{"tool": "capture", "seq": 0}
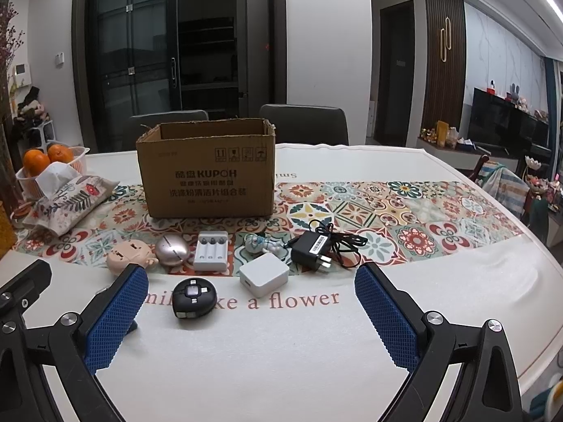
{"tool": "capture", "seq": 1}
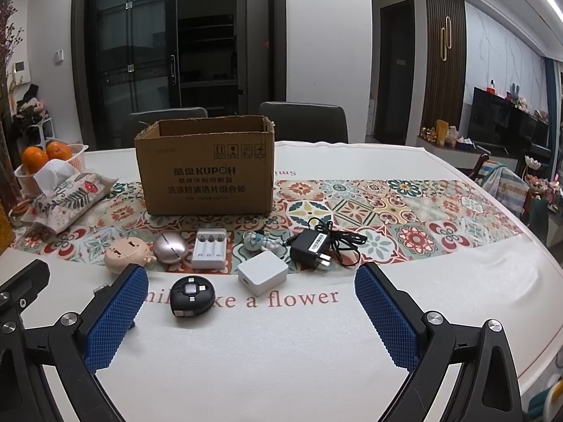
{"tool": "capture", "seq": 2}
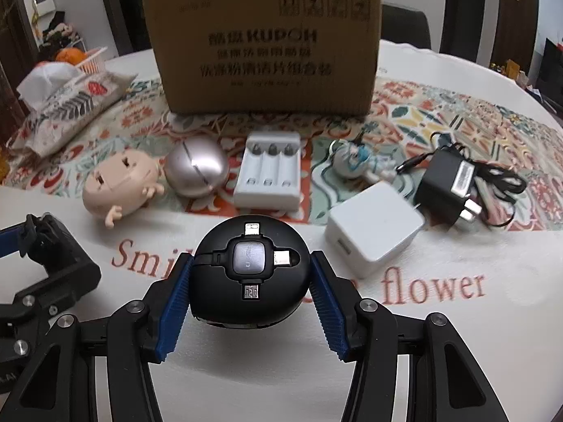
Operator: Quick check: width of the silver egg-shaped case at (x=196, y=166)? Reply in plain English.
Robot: 48 millimeters, roughly.
